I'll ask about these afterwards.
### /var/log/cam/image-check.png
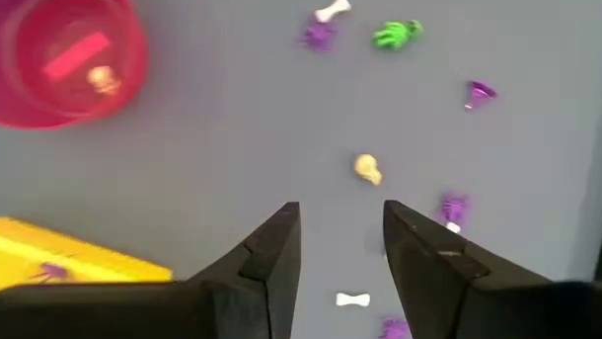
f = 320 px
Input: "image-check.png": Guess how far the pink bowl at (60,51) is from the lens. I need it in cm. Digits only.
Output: 23.2
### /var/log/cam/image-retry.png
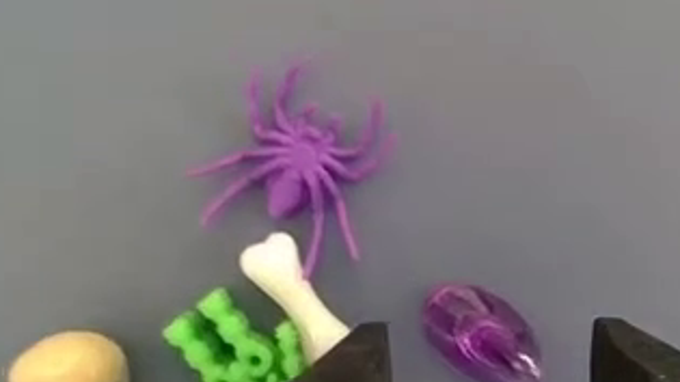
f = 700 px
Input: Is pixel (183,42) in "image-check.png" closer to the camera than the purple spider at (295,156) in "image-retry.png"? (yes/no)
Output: No.
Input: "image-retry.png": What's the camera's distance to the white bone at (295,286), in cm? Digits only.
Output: 11.9
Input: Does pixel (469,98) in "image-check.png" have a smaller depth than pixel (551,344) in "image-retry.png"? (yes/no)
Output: No.
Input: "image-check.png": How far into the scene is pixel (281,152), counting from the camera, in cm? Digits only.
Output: 24.9
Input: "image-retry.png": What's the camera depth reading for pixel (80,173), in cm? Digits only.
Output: 12.3
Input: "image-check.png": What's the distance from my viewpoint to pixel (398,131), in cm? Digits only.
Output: 25.7
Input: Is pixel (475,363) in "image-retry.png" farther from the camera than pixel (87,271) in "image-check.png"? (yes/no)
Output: No.
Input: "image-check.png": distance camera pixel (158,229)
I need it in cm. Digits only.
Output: 24.2
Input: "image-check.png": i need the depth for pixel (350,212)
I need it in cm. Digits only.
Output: 25.5
